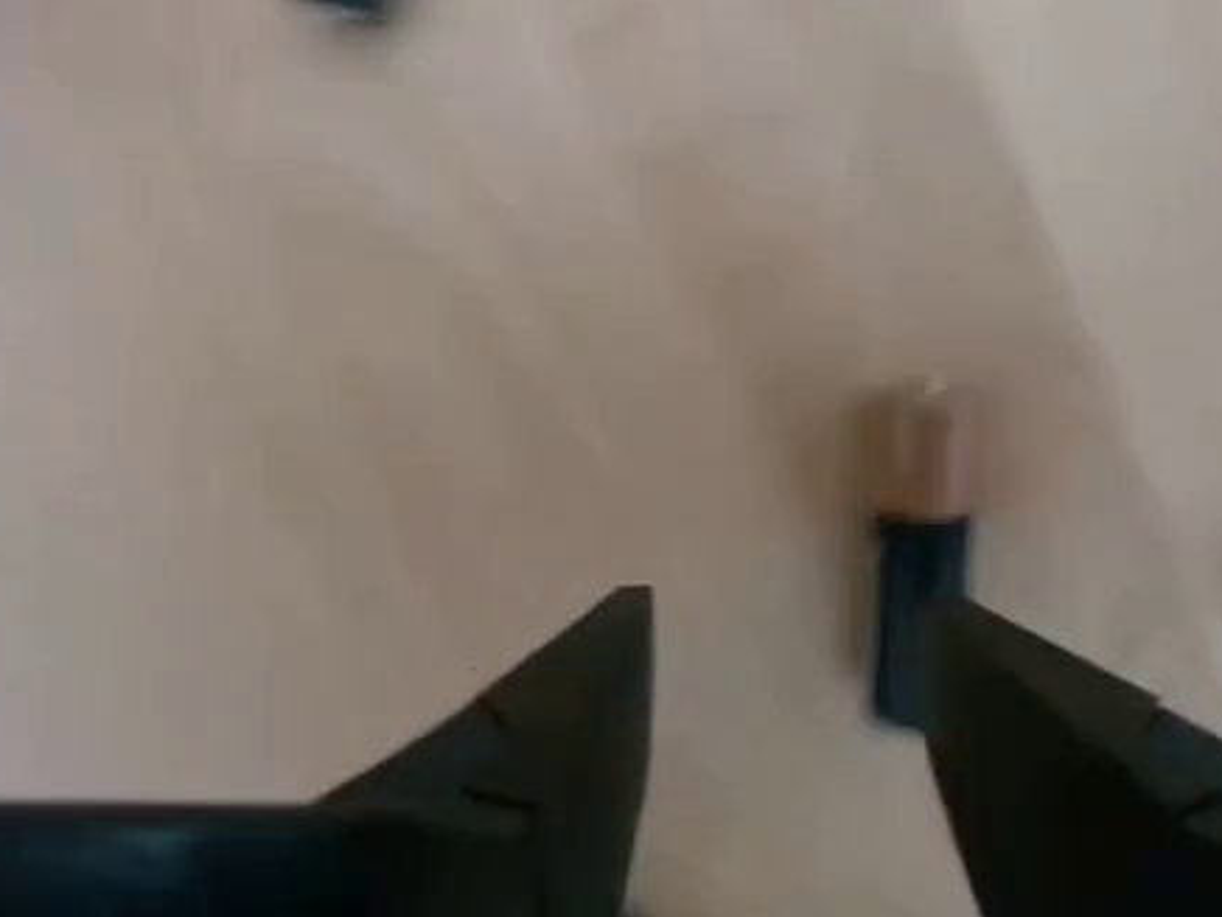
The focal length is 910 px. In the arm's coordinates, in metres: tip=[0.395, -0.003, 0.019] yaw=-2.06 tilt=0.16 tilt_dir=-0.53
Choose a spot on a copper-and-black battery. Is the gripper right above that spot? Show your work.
Copper-and-black battery: at (909, 548)
Spot straight below the gripper: (781, 569)
Offset right in the picture ≈ 0.018 m
Offset up in the picture ≈ 0.003 m
Picture right, in the arm's axes = (cos(yaw), sin(yaw)) = (cos(-2.06), sin(-2.06)) = (-0.470, -0.883)
Picture up, in the arm's axes = (-sin(yaw), cos(yaw)) = (0.883, -0.470)
Move = offset right × picture right + offset up × picture up = 0.018 × (-0.470, -0.883) + 0.003 × (0.883, -0.470) = (-0.006, -0.017) m
Target = tip + move = (0.395, -0.003) + (-0.006, -0.017) = (0.389, -0.020) m
Length of the move = √((-0.006)² + (-0.017)²) = 0.018 m
Lined up (within 0.02 m)? 0.018 < 0.02, so yes
